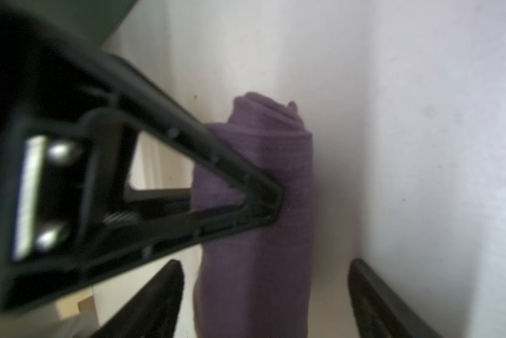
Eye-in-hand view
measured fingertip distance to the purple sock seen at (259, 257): 0.018 metres
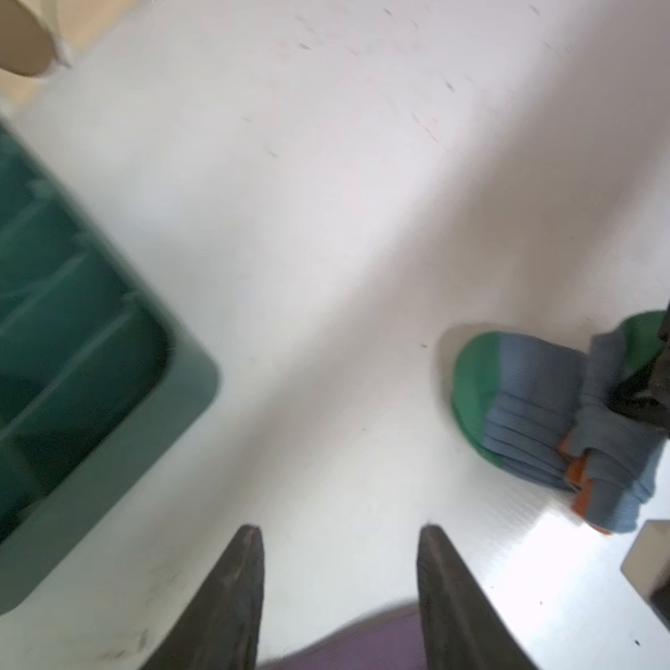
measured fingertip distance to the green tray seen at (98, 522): 0.259 metres
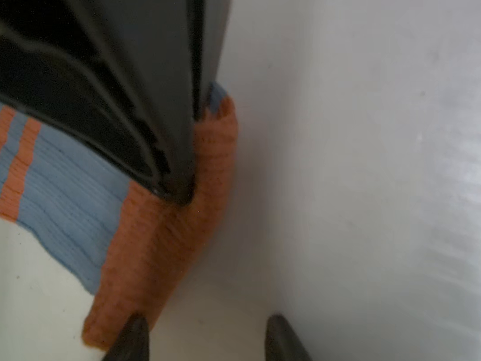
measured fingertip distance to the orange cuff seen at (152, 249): 0.031 metres
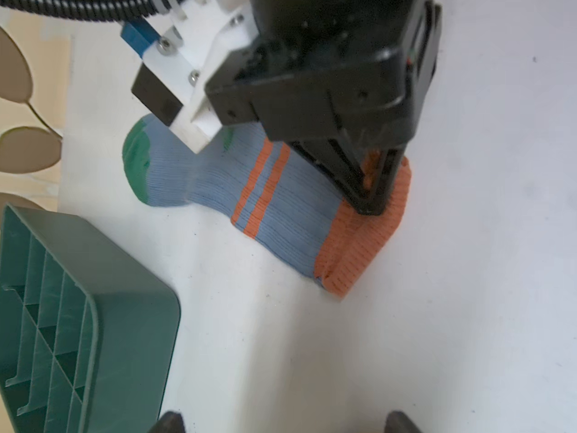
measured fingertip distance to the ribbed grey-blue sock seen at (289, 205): 0.150 metres
